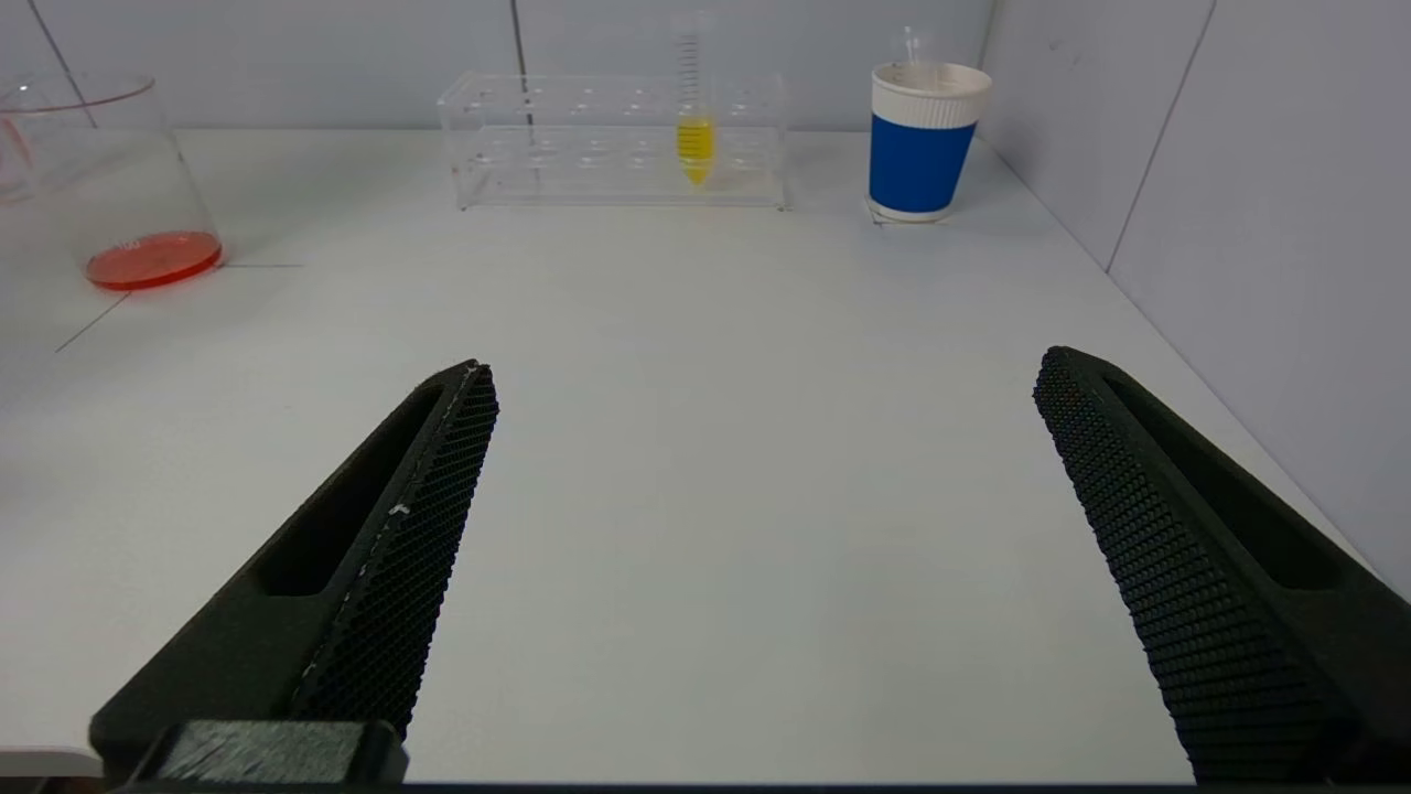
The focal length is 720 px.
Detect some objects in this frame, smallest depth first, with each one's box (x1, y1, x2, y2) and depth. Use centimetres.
- clear plastic cup: [0, 73, 224, 290], 37.6 cm
- blue white paper cup: [869, 62, 992, 223], 44.8 cm
- yellow liquid tube: [677, 115, 715, 186], 49.6 cm
- clear test tube rack: [439, 72, 790, 210], 51.8 cm

